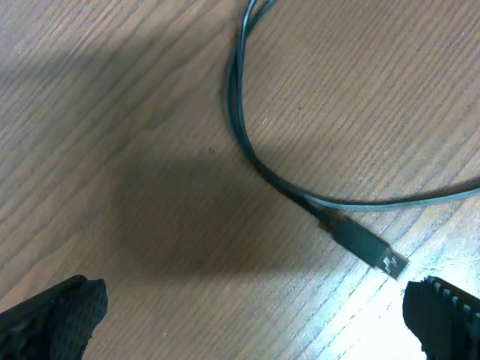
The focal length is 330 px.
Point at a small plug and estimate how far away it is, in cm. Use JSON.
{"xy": [360, 241], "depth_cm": 18.9}
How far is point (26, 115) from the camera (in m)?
0.229
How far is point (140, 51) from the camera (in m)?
0.224
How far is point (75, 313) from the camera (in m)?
0.082
